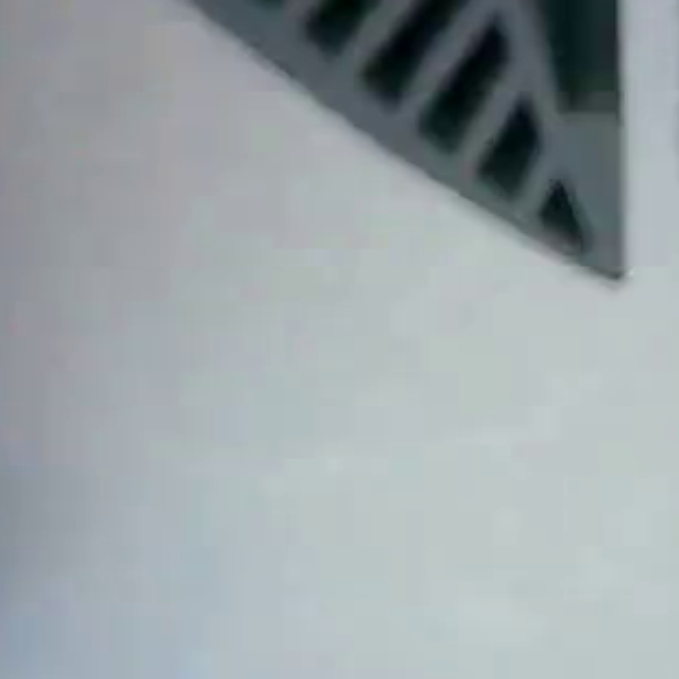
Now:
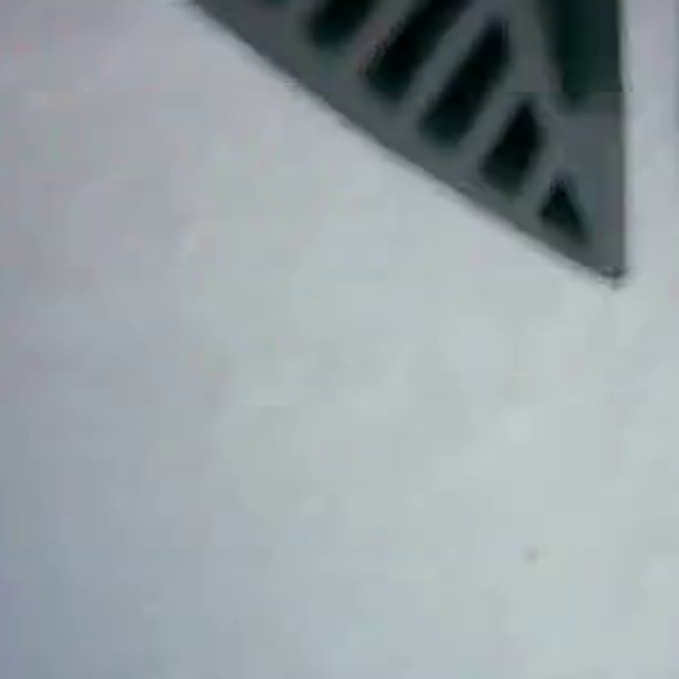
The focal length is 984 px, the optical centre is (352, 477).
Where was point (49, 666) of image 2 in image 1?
out of view
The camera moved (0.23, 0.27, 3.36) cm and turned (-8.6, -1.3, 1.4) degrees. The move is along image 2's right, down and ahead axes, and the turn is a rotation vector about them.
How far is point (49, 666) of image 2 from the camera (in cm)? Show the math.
Same point in image 1: out of view, so can't triangulate
Estimated depth ≈ 18.3 cm
